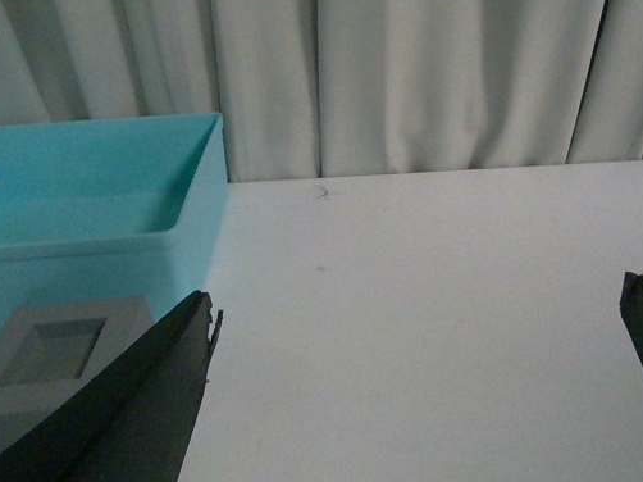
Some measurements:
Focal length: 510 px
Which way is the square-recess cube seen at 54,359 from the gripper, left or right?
left
